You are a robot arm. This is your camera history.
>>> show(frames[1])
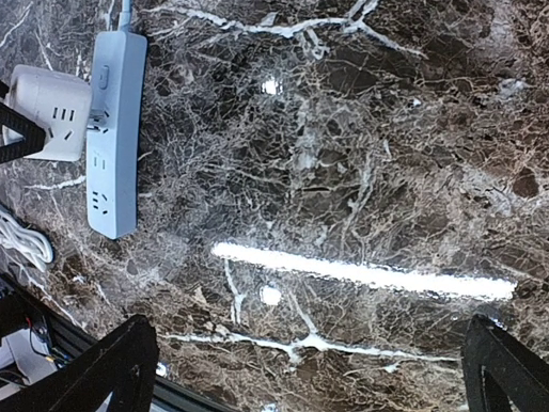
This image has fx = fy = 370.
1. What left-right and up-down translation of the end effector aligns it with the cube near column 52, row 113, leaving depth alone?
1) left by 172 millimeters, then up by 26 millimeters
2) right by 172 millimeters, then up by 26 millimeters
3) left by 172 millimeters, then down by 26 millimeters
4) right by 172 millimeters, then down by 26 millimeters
1)
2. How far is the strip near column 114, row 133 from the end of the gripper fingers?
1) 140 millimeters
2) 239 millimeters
2)
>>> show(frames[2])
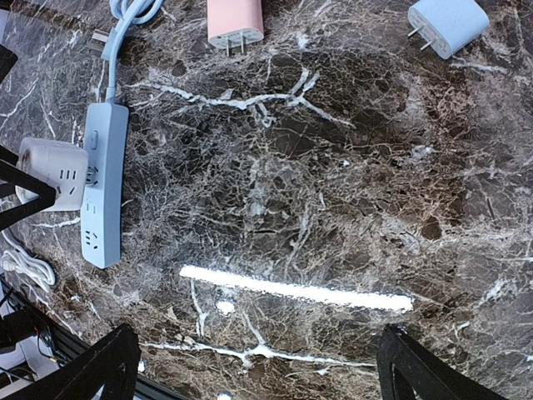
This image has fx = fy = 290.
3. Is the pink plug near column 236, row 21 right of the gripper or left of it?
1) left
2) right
1)
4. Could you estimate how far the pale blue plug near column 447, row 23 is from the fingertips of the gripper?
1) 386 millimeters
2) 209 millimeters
2)
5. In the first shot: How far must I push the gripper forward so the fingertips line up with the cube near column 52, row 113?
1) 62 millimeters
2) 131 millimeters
2)
